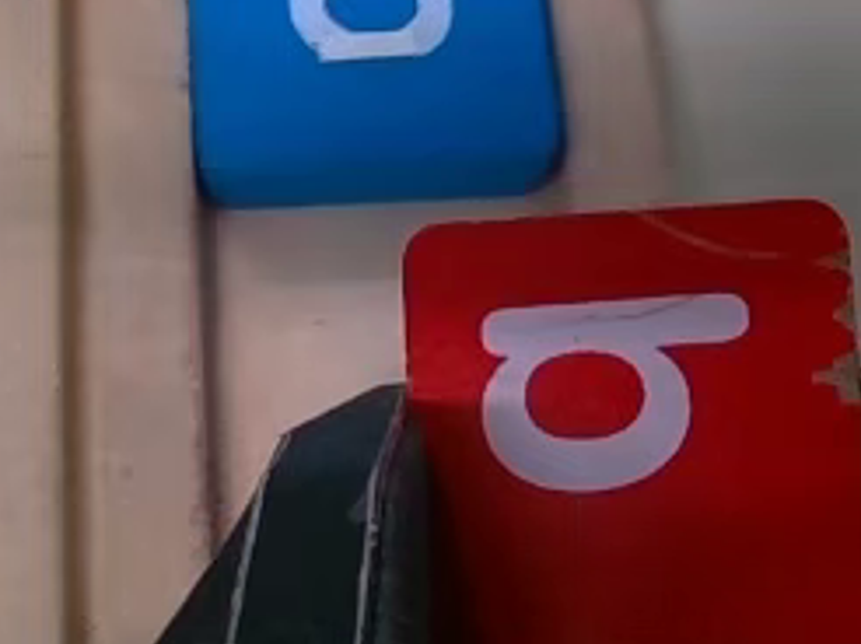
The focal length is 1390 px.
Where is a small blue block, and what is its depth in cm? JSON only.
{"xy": [372, 57], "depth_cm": 13.5}
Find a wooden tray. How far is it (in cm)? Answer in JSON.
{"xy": [155, 334], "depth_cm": 13.2}
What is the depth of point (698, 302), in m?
0.097
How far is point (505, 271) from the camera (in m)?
0.099
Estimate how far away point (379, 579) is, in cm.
7.2
